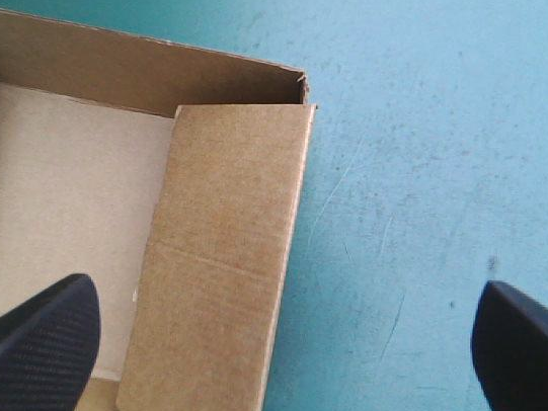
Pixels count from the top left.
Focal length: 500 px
**Between point (16, 404) and point (41, 0), how much farther out is the latter?**
roughly 26.8cm

**How far away does the box seen at (224, 225) sit from the point where this was shot?**
roughly 23.9cm

**What depth does the camera see point (13, 54) at?**
roughly 29.0cm

**Which one is less deep in the scene, point (94, 394) or point (255, 152)?**
point (255, 152)

**Estimate depth: point (461, 239).**
roughly 33.5cm

